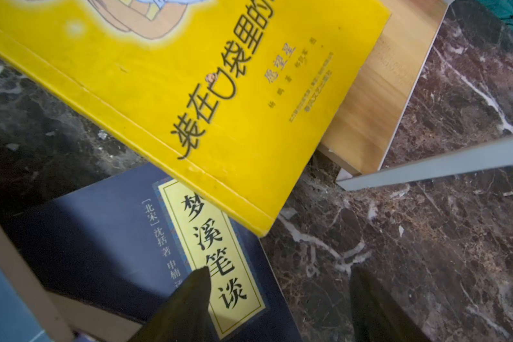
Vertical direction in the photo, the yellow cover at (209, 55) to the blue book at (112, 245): down.
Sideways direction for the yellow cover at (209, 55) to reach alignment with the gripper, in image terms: right.
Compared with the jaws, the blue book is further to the left in the image.
